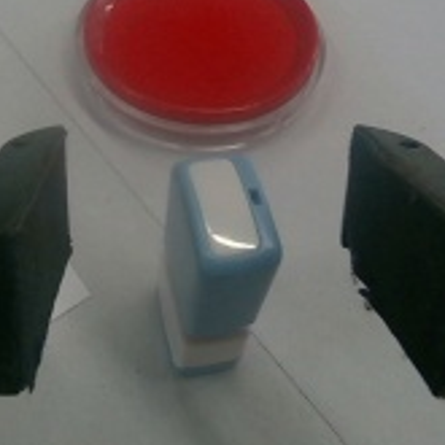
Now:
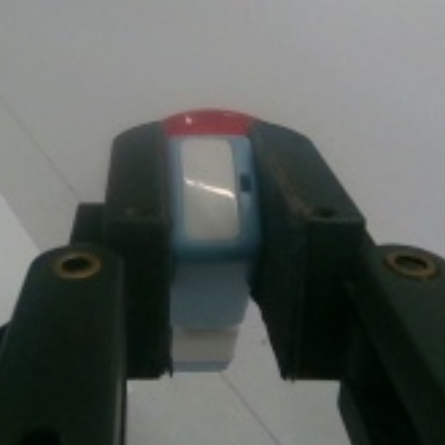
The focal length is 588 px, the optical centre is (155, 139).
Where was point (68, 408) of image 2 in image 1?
on the gripper
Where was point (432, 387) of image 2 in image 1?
on the gripper
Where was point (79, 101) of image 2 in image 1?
out of view
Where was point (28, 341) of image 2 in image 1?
on the gripper
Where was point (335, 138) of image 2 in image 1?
out of view
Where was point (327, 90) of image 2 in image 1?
out of view
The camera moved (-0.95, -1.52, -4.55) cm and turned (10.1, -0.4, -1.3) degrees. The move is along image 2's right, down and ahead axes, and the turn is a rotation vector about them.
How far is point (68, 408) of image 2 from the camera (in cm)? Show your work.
Match in image 1: it moves with the camera, so can't triangulate
Depth by eye ≈ 5.0 cm
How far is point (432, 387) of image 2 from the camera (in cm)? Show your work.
Match in image 1: it moves with the camera, so can't triangulate
Depth by eye ≈ 5.3 cm
